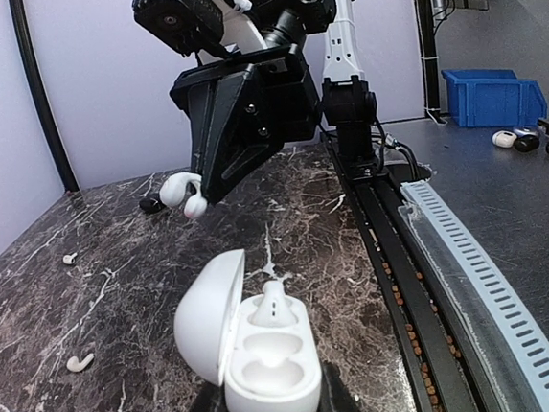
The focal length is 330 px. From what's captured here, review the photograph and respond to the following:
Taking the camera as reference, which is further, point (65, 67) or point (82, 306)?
point (65, 67)

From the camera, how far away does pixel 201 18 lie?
0.157m

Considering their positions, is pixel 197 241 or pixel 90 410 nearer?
pixel 90 410

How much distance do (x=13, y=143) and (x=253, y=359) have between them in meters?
0.879

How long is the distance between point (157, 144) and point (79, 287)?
1.649ft

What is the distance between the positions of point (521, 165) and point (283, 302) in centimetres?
55.4

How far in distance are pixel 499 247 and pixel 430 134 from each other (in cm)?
39.9

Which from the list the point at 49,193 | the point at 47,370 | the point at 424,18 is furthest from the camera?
the point at 49,193

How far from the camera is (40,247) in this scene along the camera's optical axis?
0.520 meters

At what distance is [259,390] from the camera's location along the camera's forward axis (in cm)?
6.5

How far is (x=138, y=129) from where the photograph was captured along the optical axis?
0.788 metres

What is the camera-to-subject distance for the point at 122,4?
0.633 m

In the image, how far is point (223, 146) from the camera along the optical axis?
0.621ft

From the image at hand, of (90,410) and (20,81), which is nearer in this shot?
(90,410)

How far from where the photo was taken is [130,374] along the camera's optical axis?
254 mm

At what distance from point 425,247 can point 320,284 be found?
123 mm

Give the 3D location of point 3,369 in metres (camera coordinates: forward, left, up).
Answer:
(0.256, 0.313, -0.191)

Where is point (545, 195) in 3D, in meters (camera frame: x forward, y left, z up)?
(0.358, -0.387, 0.014)

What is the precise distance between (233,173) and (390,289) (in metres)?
0.195

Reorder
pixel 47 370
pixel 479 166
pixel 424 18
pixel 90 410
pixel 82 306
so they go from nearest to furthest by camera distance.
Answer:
pixel 90 410
pixel 47 370
pixel 82 306
pixel 479 166
pixel 424 18

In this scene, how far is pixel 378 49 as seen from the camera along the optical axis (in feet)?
2.254

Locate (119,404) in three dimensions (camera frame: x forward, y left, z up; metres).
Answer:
(0.224, 0.132, -0.171)

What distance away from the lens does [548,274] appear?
0.247 metres
